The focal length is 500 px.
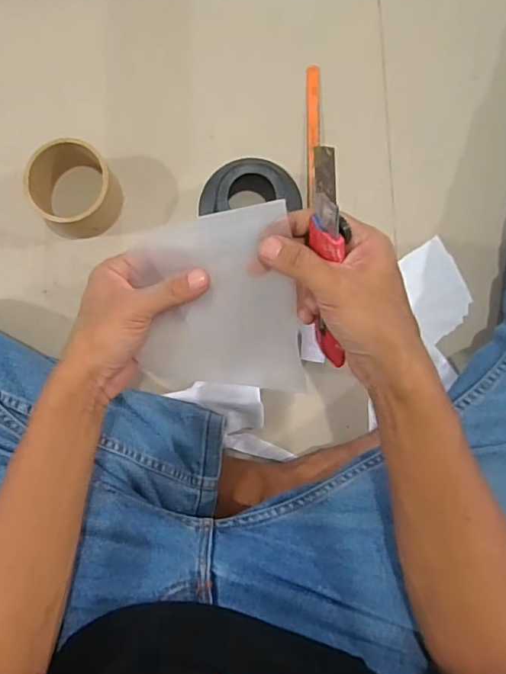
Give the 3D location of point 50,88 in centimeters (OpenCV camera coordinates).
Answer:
(-23.1, -28.1, 54.7)

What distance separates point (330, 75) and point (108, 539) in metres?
0.515

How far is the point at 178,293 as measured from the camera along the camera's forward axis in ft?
1.242

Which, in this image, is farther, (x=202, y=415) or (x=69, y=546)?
(x=202, y=415)

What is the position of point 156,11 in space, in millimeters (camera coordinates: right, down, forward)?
(-111, -368, 559)

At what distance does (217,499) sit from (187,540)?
73 mm

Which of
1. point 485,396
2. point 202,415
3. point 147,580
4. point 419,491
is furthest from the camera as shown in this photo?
point 202,415

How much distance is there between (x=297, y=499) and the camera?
44.3 centimetres

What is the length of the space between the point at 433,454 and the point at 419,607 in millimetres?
125

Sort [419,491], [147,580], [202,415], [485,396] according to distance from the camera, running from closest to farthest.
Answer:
[419,491], [147,580], [485,396], [202,415]

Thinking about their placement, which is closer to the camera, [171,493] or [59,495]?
[59,495]

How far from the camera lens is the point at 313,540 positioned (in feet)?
1.409

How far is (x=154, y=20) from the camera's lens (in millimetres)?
559

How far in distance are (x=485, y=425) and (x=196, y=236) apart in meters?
0.285

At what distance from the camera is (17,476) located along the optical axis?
1.148 ft

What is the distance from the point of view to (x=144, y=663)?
13.39 inches

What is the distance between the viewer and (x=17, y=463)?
0.351 meters

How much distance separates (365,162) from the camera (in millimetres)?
552

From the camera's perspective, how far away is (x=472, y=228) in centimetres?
56.1

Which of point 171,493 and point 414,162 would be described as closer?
point 171,493

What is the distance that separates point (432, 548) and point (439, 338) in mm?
250

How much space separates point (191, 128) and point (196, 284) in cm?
25.9

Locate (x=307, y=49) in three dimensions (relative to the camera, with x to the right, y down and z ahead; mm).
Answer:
(56, -312, 554)
